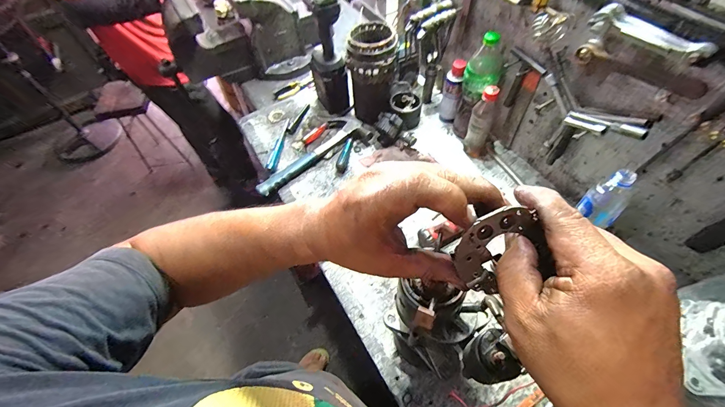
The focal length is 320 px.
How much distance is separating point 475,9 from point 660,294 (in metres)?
0.747

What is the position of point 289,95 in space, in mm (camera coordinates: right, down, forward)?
(-239, -352, 1031)

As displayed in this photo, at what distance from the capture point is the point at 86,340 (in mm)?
240

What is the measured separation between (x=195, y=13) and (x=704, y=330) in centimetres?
121.2

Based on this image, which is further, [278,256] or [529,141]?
[529,141]

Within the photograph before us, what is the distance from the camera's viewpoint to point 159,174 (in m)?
1.884

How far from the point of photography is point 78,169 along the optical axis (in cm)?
194.3

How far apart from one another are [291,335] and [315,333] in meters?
0.115

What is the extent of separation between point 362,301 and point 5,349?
20.25 inches

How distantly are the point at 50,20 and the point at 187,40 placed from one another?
113.0 cm

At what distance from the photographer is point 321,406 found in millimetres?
341

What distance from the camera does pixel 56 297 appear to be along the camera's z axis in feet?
0.798

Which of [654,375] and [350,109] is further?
[350,109]

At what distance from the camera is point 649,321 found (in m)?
0.156

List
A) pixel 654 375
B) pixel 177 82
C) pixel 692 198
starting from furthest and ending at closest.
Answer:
pixel 177 82 → pixel 692 198 → pixel 654 375

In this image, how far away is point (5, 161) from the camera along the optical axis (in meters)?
1.839

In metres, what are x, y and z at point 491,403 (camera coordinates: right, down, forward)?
(0.219, 0.340, 0.538)

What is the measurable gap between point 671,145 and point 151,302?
749 mm

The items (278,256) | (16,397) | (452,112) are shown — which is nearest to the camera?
(16,397)

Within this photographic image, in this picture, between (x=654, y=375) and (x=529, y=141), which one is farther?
(x=529, y=141)

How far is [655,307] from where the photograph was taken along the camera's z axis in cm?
15.7

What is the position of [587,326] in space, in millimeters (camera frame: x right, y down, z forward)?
(115, 64, 163)

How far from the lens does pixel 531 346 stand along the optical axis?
0.187 meters
